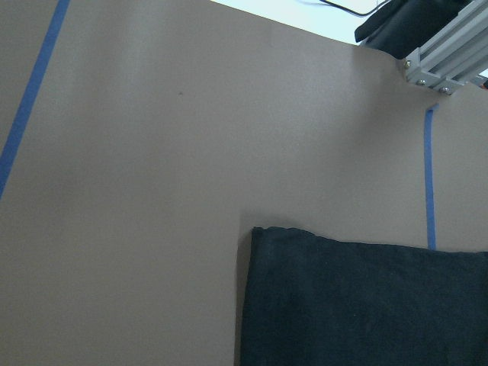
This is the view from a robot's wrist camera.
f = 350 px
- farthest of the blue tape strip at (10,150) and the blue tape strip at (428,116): The blue tape strip at (428,116).
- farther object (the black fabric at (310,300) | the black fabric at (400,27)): The black fabric at (400,27).
